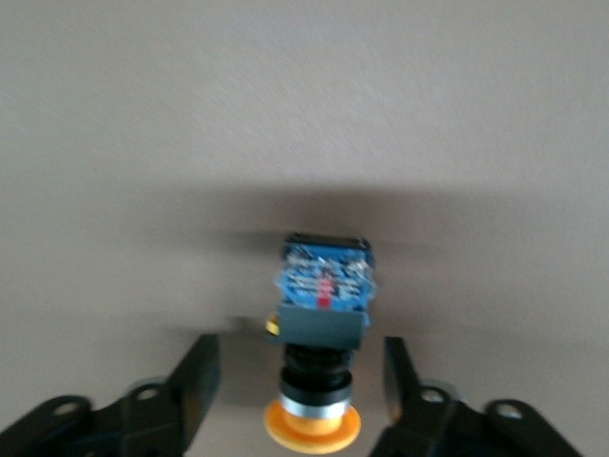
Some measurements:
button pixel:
312,415
